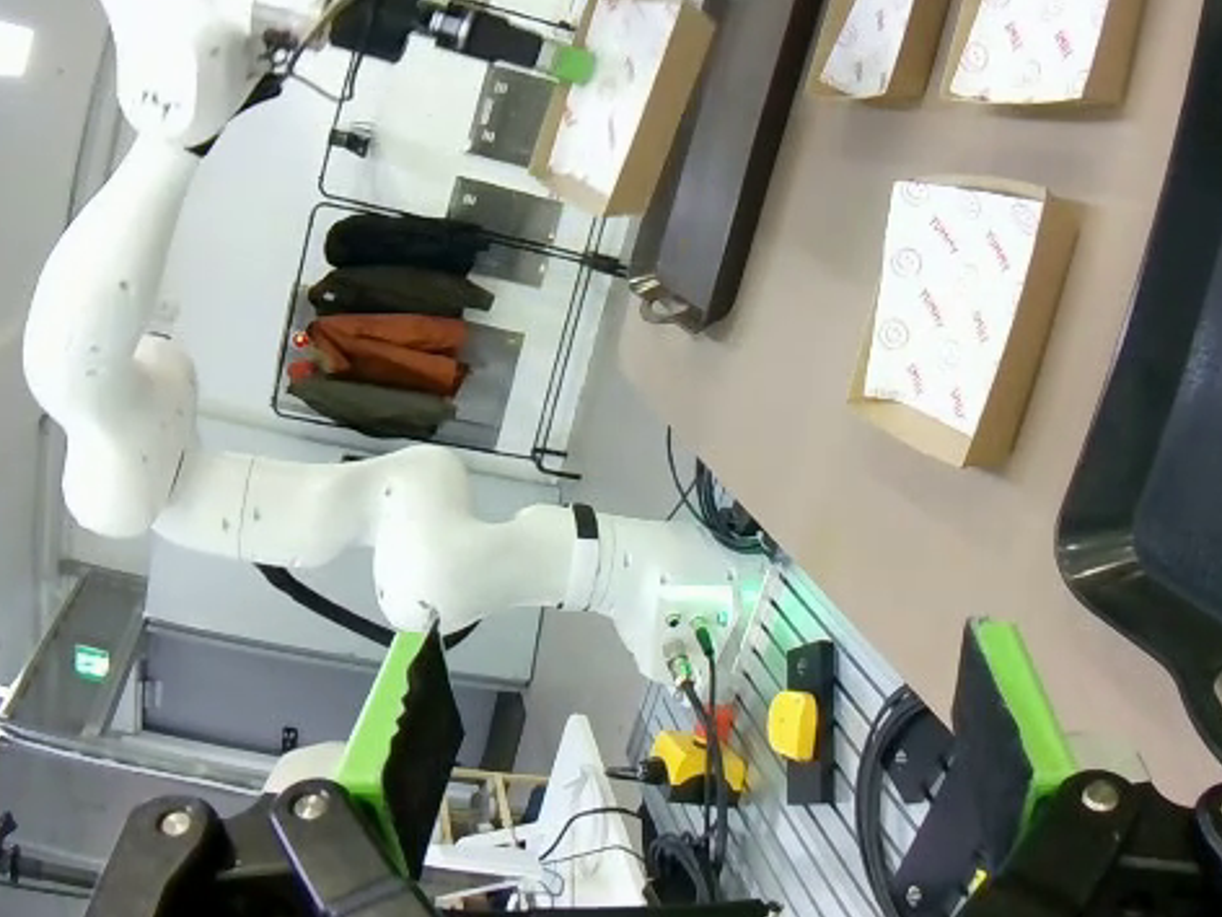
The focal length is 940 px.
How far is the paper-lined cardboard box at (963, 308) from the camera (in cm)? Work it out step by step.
Real size ≈ 15.7 cm
Edges: (931, 455), (992, 179)
Size in the image = √((992 - 931)² + (455 - 179)²) = 283 px
Depth = focal length · real size / size in the image = 940 · 15.7 / 283 = 52.1 cm
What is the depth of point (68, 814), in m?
2.735
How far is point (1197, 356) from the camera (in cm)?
34.7
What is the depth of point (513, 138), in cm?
413.5
